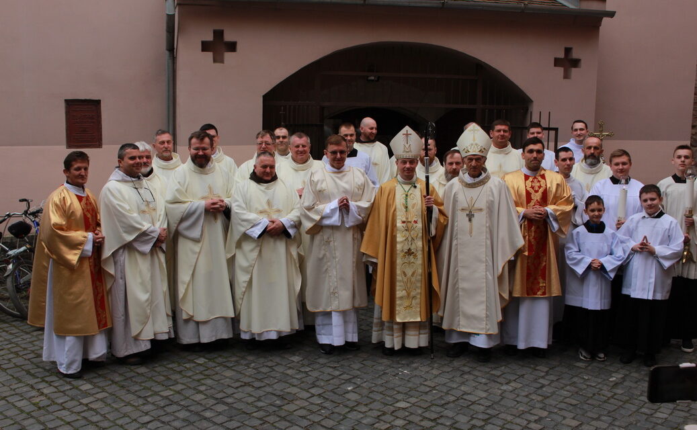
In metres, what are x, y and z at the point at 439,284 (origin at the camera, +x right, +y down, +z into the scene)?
(0.82, 0.63, 6.07)

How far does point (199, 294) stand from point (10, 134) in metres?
6.58

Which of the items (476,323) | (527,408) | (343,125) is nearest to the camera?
(527,408)

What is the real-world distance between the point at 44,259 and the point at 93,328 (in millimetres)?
692

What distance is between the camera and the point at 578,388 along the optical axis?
5.24 meters

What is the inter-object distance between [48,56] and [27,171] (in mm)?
1882

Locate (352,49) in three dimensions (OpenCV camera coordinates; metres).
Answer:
(0.07, -2.73, 11.12)

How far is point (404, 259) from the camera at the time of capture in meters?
5.88

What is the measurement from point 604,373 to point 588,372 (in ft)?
0.41

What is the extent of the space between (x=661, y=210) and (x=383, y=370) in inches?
109

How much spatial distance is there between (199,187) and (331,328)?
5.78 feet

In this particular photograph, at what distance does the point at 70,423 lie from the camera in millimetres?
4559

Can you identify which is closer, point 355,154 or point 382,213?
point 382,213

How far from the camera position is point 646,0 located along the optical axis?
38.3 feet

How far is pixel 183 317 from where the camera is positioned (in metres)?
6.06

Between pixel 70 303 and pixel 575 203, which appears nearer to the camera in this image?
pixel 70 303

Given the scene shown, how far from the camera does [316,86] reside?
10711mm

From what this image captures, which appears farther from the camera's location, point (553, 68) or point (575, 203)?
point (553, 68)

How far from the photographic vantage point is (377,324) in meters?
6.06

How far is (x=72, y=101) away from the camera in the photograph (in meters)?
11.0

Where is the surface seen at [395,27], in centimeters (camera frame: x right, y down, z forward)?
(74, -296, 1063)

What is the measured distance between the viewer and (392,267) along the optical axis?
5.91 meters

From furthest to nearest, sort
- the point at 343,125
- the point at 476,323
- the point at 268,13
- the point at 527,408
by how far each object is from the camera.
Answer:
the point at 268,13 > the point at 343,125 > the point at 476,323 > the point at 527,408
